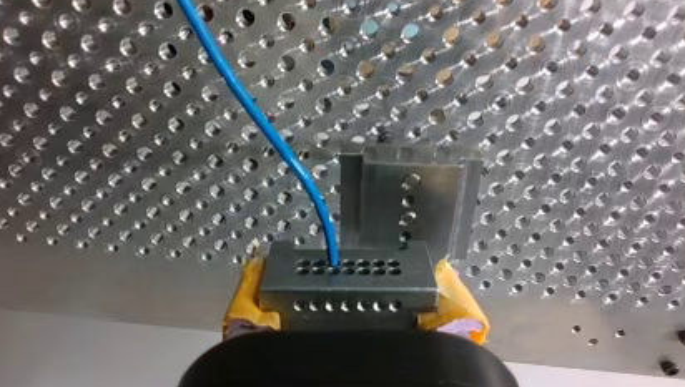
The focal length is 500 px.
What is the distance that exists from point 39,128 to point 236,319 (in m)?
0.228

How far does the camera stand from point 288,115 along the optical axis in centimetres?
27.1

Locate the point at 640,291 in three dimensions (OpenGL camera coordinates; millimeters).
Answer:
(188, -62, -316)

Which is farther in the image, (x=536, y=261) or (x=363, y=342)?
(x=536, y=261)

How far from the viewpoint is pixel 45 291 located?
0.348 metres

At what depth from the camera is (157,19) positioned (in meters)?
0.250

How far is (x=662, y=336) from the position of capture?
33.4cm

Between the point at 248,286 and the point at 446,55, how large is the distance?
168mm

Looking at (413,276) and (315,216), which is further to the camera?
(315,216)

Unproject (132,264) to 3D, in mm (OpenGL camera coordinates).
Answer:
(-139, -47, -331)

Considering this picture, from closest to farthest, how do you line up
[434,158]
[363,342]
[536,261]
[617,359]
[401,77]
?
1. [363,342]
2. [434,158]
3. [401,77]
4. [536,261]
5. [617,359]

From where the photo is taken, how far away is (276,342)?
0.088m

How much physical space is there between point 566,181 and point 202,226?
21.6 centimetres

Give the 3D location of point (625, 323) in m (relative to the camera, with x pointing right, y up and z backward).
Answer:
(0.187, -0.086, -0.330)

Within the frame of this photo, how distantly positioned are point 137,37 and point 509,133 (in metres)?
0.198

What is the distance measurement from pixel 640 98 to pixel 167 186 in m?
0.263

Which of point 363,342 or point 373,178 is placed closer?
point 363,342

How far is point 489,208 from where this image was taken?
293 mm

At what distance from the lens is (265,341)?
0.289ft

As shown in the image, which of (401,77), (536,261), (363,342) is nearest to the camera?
(363,342)

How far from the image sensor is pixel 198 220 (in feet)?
1.016

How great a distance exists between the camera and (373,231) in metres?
0.169

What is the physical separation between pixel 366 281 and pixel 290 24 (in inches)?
6.53
